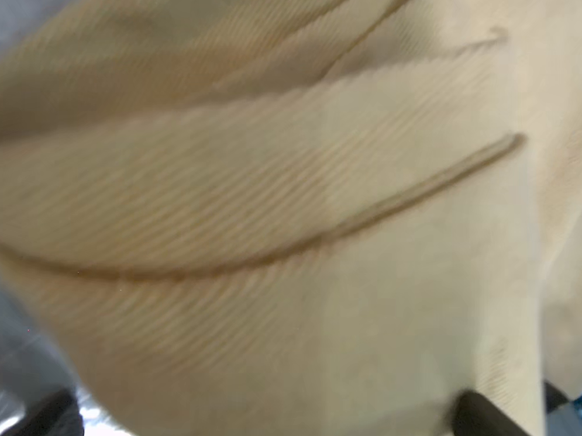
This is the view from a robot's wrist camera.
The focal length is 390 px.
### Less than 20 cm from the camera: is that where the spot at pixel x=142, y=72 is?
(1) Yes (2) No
1

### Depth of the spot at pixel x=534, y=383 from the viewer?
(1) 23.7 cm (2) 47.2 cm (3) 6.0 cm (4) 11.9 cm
4

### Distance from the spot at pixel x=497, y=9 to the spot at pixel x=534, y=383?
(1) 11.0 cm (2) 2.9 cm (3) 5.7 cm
1

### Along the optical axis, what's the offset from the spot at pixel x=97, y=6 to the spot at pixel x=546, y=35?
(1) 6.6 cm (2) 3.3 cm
1

